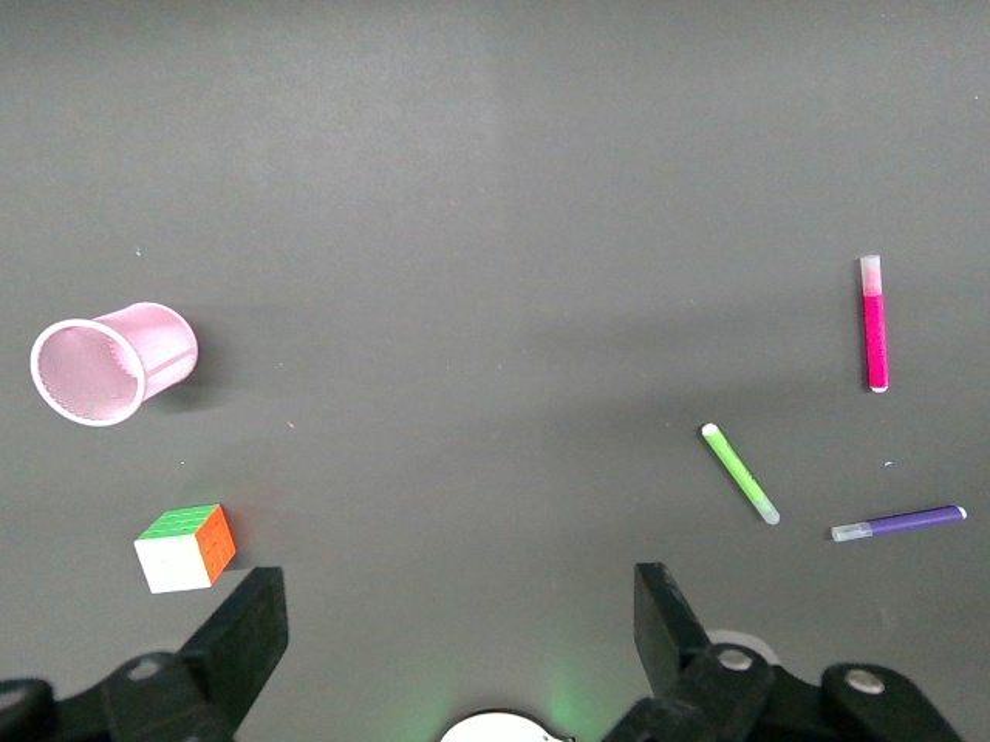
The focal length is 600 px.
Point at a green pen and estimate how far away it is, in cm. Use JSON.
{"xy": [713, 436], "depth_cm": 58.6}
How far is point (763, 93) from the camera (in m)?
0.50
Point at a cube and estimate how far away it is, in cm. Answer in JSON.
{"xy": [187, 547], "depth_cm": 56.9}
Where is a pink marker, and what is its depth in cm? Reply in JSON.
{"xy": [874, 320], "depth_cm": 55.4}
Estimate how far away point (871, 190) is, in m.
0.53
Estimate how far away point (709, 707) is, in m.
0.09
